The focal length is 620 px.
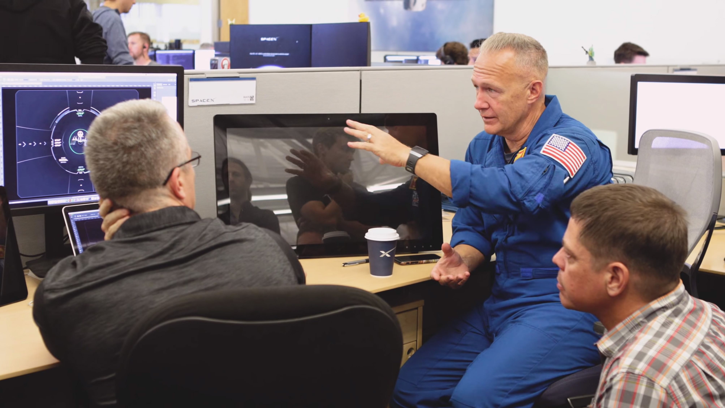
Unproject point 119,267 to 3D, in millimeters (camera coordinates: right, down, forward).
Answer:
(-360, 94, 923)

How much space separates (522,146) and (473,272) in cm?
37

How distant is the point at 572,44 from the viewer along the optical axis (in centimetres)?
598

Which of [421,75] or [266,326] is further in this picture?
[421,75]

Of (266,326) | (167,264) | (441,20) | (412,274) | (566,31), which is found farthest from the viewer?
(441,20)

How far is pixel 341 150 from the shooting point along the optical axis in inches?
67.1

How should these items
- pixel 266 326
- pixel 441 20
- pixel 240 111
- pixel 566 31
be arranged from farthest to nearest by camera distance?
pixel 441 20, pixel 566 31, pixel 240 111, pixel 266 326

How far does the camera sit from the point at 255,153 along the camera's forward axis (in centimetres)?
168

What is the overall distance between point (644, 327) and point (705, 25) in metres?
4.93

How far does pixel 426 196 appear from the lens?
1.76m

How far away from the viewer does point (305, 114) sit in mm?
1695

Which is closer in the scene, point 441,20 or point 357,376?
point 357,376

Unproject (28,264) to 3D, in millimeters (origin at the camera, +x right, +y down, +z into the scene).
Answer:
(-849, 154, 1584)

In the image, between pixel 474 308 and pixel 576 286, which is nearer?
pixel 576 286

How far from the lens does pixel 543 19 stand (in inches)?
244

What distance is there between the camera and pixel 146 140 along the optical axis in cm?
106

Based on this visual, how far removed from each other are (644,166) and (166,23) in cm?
800

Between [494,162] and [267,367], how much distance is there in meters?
1.11

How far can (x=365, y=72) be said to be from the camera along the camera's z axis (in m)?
2.05

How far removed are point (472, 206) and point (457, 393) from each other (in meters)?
0.45

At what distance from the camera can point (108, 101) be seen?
159 centimetres

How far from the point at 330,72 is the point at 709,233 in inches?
46.7

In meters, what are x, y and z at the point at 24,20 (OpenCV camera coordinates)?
(-1.32, -0.72, 2.44)
